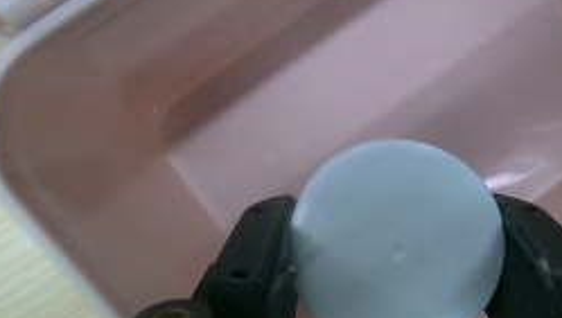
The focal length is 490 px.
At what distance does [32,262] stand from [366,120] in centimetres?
17.4

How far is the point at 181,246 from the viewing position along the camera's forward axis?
0.188 m

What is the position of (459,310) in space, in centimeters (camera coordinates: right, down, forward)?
(3.3, 2.8, 8.6)

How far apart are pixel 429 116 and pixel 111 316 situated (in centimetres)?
17.8

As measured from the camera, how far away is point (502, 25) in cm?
23.8

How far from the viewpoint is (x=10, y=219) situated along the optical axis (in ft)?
0.800

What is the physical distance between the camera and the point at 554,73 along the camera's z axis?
24.0 cm

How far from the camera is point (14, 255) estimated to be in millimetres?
245

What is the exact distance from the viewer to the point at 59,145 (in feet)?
0.487

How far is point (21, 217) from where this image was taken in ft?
0.385

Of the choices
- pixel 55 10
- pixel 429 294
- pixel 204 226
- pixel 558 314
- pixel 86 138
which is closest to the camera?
pixel 558 314

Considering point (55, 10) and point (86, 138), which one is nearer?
point (55, 10)

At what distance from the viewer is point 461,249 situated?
0.086m

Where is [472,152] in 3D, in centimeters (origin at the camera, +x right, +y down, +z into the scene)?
(9.8, -0.4, 24.2)

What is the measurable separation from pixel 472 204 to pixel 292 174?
160mm

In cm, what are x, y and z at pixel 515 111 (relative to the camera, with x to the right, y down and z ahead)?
(12.0, -2.5, 24.1)

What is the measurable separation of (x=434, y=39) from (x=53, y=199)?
18.5cm

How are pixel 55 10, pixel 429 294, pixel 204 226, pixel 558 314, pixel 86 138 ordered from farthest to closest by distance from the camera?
pixel 204 226, pixel 86 138, pixel 55 10, pixel 429 294, pixel 558 314

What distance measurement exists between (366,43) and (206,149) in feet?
0.303

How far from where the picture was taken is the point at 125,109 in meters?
0.232

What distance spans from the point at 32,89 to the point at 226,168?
4.79 inches

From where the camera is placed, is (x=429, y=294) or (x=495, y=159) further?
(x=495, y=159)

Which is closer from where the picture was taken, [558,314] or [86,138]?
[558,314]
